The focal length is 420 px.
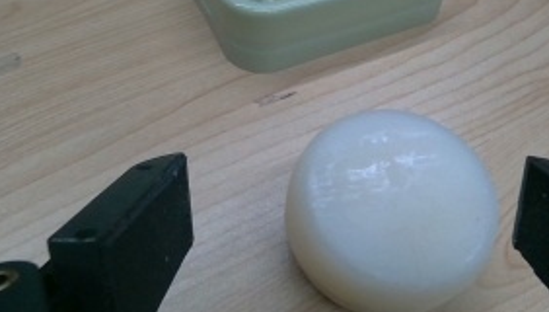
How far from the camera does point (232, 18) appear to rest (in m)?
0.18

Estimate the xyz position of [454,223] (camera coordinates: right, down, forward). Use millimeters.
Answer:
(51, 19, 116)

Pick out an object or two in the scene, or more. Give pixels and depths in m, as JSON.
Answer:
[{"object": "white soap bar", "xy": [392, 209], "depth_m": 0.118}]

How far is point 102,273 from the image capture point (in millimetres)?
65

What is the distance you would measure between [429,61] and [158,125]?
131mm

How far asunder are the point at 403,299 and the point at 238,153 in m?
0.09

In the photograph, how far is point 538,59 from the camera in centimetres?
20.5

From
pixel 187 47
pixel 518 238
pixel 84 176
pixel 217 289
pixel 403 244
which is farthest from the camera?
pixel 187 47

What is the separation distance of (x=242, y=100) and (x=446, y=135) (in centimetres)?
9.2

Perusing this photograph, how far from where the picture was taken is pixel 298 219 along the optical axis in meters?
0.12

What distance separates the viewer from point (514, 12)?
0.22 meters

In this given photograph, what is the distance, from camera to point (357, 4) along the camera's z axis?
0.18 m

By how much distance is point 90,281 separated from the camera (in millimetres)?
66

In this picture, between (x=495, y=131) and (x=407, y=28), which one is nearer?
(x=495, y=131)

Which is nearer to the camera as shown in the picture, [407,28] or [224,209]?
[224,209]

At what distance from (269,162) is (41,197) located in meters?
0.09

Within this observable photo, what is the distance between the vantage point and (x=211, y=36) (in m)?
0.21

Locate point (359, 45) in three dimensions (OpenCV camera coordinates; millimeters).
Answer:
(42, -55, 208)
